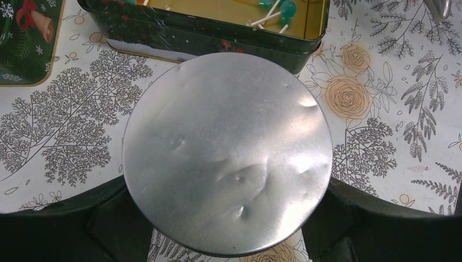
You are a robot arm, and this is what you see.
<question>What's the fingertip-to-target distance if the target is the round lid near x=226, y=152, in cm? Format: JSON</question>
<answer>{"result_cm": 6.3}</answer>
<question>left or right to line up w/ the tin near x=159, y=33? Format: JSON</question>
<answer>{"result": "left"}</answer>
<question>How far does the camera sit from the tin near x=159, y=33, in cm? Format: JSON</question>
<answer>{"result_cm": 16.7}</answer>
